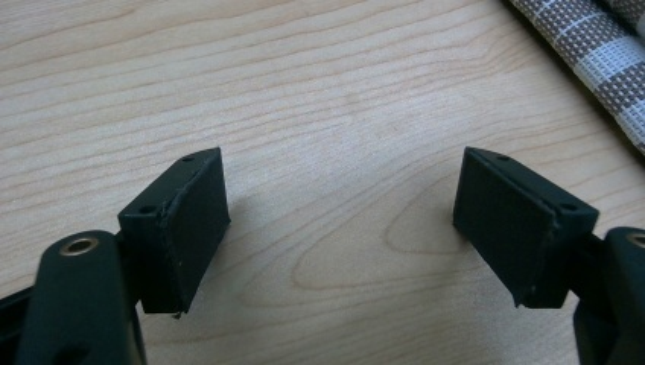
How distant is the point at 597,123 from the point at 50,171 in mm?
193

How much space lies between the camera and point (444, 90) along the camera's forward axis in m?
0.126

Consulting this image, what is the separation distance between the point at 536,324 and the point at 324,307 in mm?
59

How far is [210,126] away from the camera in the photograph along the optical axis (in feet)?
0.384

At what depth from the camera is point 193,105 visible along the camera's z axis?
0.396 ft

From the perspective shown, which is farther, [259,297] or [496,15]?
[496,15]

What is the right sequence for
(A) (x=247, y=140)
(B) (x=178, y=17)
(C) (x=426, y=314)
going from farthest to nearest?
(B) (x=178, y=17) → (A) (x=247, y=140) → (C) (x=426, y=314)

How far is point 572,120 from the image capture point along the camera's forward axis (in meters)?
0.121

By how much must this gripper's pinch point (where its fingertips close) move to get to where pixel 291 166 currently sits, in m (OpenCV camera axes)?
(-0.015, -0.001, 0.004)

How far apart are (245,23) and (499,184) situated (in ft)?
0.389

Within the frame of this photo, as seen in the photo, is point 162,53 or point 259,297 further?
point 162,53

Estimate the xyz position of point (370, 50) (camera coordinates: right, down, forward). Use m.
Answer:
(0.019, -0.053, 0.133)

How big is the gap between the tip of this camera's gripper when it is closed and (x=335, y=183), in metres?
0.005

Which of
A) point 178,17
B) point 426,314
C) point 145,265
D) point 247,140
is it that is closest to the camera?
point 145,265

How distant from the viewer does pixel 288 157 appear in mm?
112

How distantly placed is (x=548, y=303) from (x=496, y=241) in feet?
0.051

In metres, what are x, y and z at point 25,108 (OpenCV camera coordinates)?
(-0.108, -0.027, 0.119)

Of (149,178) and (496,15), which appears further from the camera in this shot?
(496,15)

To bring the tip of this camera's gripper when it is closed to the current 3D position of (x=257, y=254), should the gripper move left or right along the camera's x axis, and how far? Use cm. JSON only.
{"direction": "left", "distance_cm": 2.4}

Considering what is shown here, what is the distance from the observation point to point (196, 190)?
0.077 m

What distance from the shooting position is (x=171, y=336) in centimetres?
8.9

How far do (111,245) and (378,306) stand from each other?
68mm

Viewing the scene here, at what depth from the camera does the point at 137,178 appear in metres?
0.108

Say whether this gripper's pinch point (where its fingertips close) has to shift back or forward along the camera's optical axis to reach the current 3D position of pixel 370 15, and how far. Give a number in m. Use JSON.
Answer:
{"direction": "forward", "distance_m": 0.034}

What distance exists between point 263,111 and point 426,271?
0.077 metres

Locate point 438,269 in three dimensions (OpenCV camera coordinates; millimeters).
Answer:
(34, 26, 98)

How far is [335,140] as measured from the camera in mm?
116
